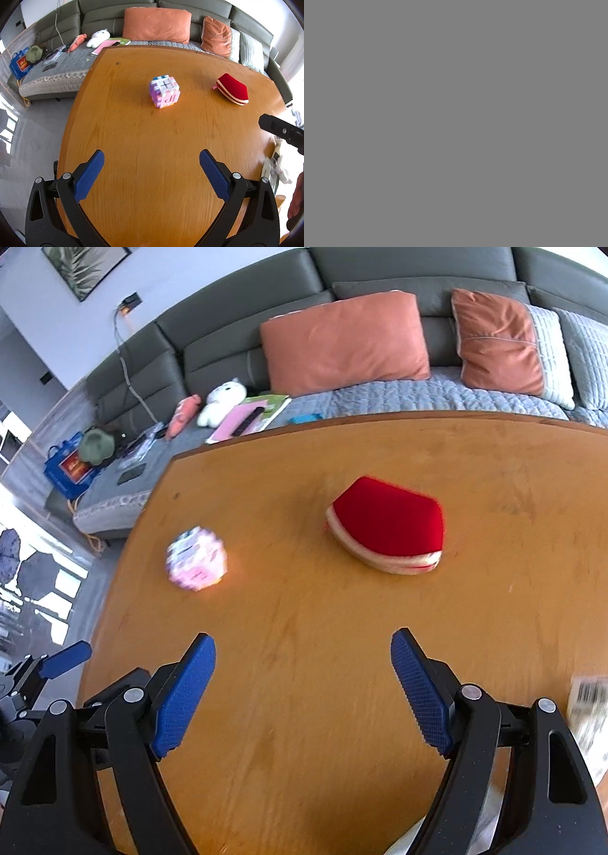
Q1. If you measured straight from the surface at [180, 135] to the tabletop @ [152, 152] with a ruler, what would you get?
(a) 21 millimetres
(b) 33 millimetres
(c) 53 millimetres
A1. (c) 53 millimetres

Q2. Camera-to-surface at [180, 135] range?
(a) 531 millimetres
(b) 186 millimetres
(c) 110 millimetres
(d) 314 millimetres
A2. (b) 186 millimetres

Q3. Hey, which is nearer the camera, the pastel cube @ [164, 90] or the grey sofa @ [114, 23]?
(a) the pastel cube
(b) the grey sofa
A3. (a) the pastel cube

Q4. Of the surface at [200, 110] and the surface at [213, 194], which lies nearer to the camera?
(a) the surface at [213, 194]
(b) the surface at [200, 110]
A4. (a) the surface at [213, 194]

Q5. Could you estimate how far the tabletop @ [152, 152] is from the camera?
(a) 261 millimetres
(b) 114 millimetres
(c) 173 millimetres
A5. (c) 173 millimetres

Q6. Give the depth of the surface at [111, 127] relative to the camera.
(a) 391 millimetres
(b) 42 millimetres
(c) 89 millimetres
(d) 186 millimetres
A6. (d) 186 millimetres

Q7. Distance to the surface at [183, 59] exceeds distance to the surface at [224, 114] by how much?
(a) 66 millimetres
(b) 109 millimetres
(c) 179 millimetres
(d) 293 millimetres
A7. (a) 66 millimetres

